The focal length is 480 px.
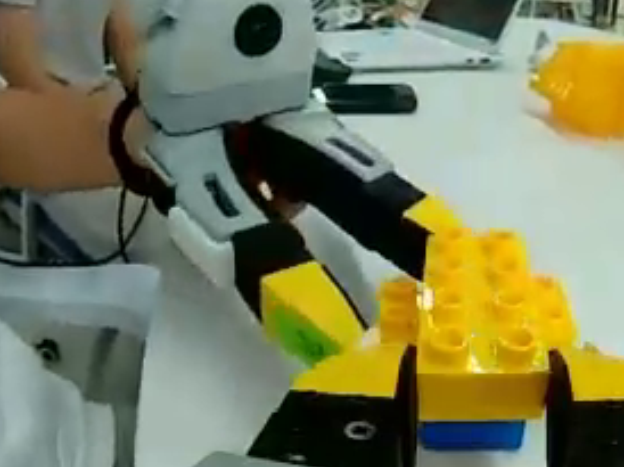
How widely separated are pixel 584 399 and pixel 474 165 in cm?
29.6

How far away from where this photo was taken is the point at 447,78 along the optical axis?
23.79 inches

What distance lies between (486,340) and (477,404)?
1.6 cm

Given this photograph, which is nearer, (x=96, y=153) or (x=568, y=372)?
(x=568, y=372)

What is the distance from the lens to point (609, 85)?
36.2cm

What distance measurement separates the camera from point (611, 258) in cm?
22.6

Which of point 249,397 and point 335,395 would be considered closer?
point 335,395

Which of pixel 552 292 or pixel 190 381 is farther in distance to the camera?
pixel 190 381

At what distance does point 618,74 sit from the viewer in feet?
1.159

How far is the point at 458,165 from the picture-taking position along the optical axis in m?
0.354

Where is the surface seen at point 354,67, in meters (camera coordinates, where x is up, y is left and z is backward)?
(0.228, -0.053, -0.636)

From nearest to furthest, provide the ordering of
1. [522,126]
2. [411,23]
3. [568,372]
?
[568,372], [522,126], [411,23]

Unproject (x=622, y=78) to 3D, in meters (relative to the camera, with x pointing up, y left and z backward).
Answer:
(0.137, -0.280, -0.353)

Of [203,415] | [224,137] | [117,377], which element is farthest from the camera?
[117,377]

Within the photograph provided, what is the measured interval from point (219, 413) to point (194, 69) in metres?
0.127

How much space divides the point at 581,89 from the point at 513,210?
19.8 centimetres

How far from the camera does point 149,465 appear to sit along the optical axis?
150 mm

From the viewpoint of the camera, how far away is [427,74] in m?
0.636

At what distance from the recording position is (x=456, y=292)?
0.127 metres

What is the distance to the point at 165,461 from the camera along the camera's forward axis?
0.152 metres

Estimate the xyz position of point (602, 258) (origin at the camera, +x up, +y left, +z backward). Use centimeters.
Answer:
(-1.9, -15.4, -22.7)

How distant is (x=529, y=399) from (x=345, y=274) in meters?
0.147

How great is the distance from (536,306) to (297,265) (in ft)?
0.243
